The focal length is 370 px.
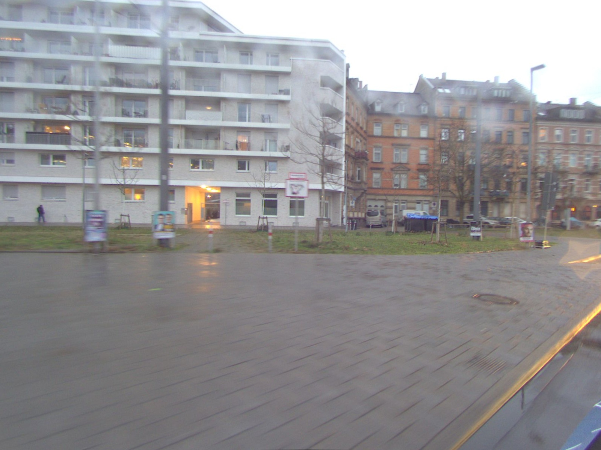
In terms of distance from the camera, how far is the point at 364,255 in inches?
462

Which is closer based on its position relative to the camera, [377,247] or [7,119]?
[377,247]

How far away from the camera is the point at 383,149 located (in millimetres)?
53810

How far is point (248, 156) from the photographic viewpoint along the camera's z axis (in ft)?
123

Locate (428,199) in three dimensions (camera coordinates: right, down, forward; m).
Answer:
(18.99, -3.67, 54.81)

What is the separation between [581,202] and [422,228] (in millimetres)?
42664

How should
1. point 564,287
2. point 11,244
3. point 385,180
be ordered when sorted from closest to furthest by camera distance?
1. point 564,287
2. point 11,244
3. point 385,180

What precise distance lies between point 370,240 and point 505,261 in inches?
327

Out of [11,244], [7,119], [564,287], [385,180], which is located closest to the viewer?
[564,287]

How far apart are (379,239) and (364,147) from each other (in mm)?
35136

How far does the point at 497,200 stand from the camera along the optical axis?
55.8m

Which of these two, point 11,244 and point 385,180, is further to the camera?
point 385,180

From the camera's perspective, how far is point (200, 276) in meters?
7.67

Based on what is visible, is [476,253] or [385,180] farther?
[385,180]

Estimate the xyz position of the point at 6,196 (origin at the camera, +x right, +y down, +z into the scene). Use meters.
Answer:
(-28.52, -2.65, 36.81)

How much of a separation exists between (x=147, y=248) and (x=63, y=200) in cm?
3108

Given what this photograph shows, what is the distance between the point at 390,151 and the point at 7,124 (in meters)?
44.9

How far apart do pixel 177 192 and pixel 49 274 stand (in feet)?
102

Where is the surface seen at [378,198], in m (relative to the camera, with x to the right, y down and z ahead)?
(11.31, -3.78, 54.01)

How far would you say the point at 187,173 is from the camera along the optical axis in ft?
122

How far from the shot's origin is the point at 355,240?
730 inches

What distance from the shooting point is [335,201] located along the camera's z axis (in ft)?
137

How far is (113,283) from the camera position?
22.3 feet
